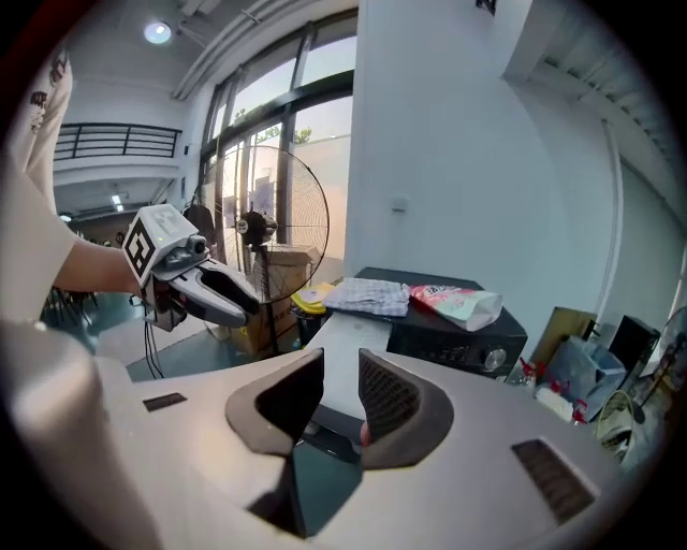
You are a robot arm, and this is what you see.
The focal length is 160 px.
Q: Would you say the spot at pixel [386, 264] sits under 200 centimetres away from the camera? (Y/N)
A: Y
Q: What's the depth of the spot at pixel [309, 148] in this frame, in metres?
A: Close to 1.506 metres.
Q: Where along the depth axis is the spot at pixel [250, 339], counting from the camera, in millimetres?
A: 1136 millimetres.
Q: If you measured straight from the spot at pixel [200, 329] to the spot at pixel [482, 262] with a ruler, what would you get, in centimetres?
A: They're about 259.5 centimetres apart.
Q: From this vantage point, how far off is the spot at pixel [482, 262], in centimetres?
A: Depth: 85.2 centimetres.
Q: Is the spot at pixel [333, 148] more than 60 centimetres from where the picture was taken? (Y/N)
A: Y
